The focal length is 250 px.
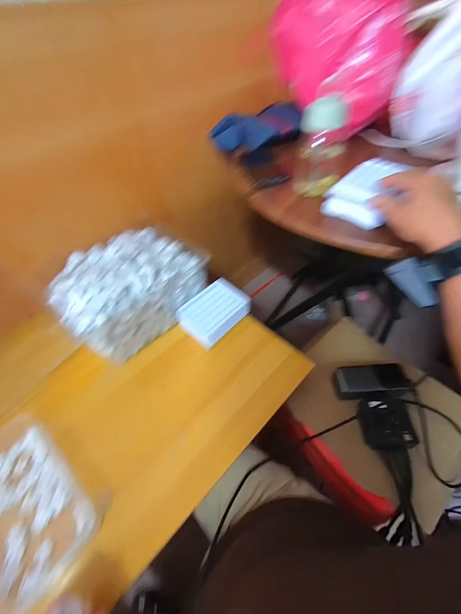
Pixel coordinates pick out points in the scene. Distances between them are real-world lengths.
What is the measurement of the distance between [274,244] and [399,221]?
0.978 meters

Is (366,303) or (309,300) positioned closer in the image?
(309,300)

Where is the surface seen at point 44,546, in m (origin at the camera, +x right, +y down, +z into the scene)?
(-0.263, 0.339, 0.347)

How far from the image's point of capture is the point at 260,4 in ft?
1.986

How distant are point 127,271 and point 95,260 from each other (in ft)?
0.394

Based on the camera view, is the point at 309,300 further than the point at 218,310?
Yes

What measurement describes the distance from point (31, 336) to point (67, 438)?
0.288 m

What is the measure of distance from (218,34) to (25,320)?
2.879 feet

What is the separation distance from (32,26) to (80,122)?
6.20 inches

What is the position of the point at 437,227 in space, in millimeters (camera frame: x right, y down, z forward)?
(250, -96, 297)

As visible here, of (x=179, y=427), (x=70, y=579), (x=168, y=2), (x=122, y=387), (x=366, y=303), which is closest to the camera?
(x=70, y=579)

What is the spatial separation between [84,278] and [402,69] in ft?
2.743

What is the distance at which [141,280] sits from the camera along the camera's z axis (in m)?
0.470

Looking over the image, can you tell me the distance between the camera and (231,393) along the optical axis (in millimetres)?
475

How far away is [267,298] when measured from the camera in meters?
1.281

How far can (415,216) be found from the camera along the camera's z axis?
0.313 m

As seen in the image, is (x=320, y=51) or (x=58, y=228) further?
(x=58, y=228)

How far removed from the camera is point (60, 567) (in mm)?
325

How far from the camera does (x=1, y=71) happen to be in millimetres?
487

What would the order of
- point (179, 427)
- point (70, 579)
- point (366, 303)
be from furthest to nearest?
1. point (366, 303)
2. point (179, 427)
3. point (70, 579)

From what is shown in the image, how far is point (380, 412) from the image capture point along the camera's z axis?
458mm

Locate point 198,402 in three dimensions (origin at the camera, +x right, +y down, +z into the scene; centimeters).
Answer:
(-6.2, 18.6, 47.9)

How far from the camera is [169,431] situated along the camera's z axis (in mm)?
454
